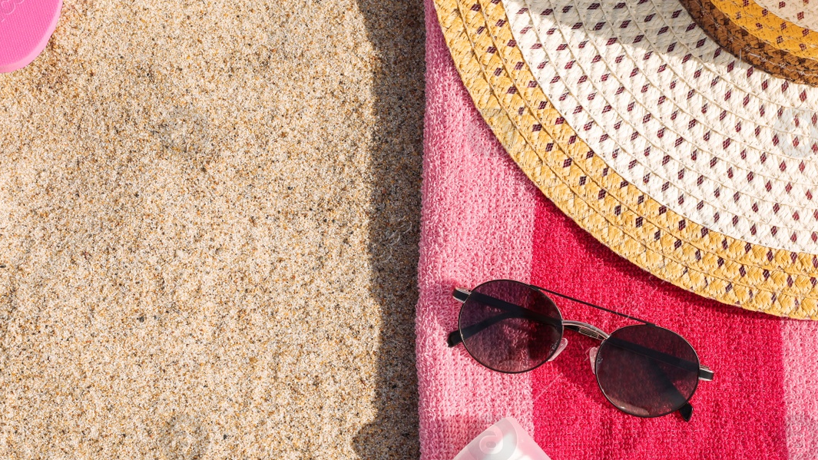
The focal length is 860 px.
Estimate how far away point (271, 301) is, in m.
0.487
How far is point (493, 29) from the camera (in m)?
0.457
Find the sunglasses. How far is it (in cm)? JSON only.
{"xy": [614, 362], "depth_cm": 46.8}
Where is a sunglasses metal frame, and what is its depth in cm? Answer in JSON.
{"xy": [584, 331], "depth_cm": 47.3}
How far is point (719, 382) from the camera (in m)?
0.476
